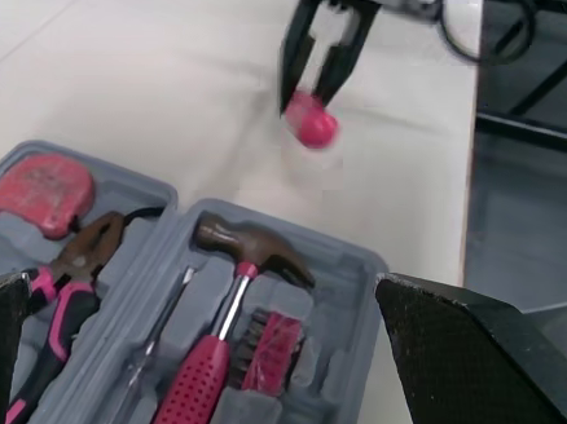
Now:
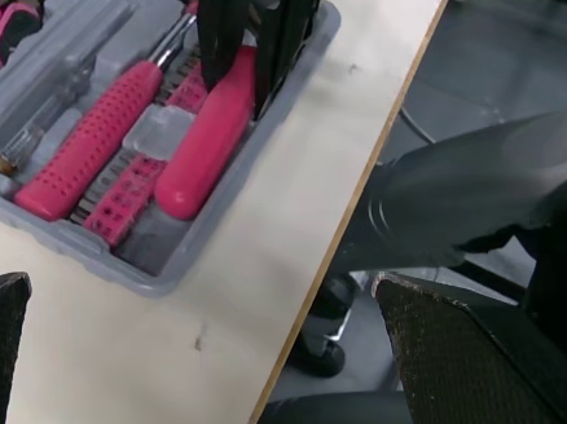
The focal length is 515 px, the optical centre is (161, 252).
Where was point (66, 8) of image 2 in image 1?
[122, 283]
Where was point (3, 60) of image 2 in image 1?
[67, 350]
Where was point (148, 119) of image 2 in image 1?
[227, 408]
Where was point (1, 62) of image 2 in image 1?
[66, 354]
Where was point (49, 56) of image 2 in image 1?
[116, 344]
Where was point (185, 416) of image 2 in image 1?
out of view
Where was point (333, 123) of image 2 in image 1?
hidden
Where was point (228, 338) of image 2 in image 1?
out of view
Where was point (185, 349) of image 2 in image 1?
out of view
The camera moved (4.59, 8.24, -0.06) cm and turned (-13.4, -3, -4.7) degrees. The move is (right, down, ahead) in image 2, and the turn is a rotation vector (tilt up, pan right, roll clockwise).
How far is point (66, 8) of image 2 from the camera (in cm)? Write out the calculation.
In image 1: (122, 283)
Lens distortion: small
Corrected for the turn = (122, 283) rotated by (13.4, 3, 4.7) degrees = (151, 160)
Shift in y = 160 - 8 = 152 px
Pixels from centre = 160 - 252 = -92 px
Depth = (focal length * move down - pixels from centre * move ahead) / shift = (515 * 8.24 - (-92) * (-0.06)) / 152 = (4243.6 - 5.52) / 152 = 4238.08 / 152 = 27.9 cm
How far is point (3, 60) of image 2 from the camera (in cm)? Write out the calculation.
In image 1: (67, 350)
Lens distortion: small
Corrected for the turn = (67, 350) rotated by (13.4, 3, 4.7) degrees = (93, 221)
Shift in y = 221 - 60 = 161 px
Pixels from centre = 221 - 252 = -31 px
Depth = (focal length * move down - pixels from centre * move ahead) / shift = (515 * 8.24 - (-31) * (-0.06)) / 161 = (4243.6 - 1.86) / 161 = 4241.74 / 161 = 26.3 cm
